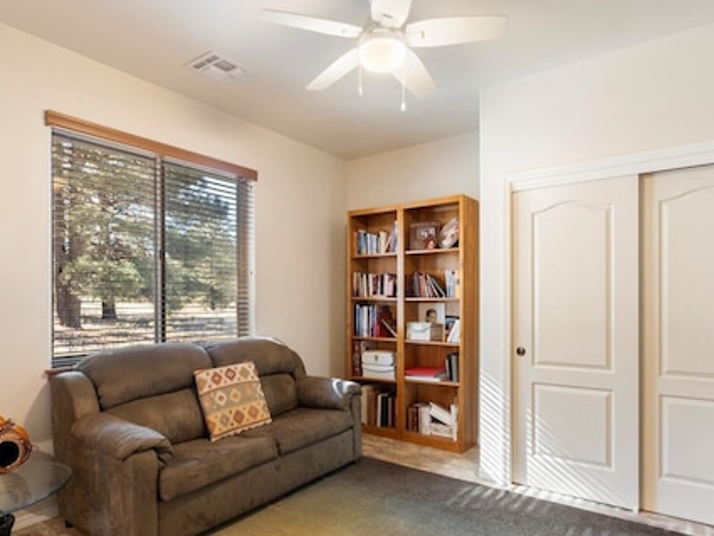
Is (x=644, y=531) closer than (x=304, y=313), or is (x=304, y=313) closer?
(x=644, y=531)

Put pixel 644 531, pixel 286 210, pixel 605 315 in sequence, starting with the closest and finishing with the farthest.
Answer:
pixel 644 531 < pixel 605 315 < pixel 286 210

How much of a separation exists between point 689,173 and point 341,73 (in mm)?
2006

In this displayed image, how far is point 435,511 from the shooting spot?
2.56 m

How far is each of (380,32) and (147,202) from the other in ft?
6.58

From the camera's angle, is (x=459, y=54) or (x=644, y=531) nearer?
(x=644, y=531)

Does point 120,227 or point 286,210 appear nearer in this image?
point 120,227

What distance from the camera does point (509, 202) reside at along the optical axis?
311 cm

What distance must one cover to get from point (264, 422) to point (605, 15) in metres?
3.04

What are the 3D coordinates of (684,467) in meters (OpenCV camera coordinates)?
(1.84, 1.13, 2.48)

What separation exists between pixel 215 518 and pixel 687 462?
261cm

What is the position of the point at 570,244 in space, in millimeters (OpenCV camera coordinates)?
(1353, -141, 2889)

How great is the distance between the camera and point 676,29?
2.55 metres

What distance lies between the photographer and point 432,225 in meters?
4.04

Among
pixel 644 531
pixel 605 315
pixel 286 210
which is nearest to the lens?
pixel 644 531

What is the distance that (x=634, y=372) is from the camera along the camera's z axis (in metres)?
2.62

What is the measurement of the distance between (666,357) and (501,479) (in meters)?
1.29

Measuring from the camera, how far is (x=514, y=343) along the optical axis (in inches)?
120

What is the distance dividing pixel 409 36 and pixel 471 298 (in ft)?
7.42

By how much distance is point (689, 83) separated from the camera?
100 inches

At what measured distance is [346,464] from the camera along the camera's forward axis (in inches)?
129

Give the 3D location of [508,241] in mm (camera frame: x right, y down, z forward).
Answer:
(1019, -172, 3078)

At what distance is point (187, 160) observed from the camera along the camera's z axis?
340 cm
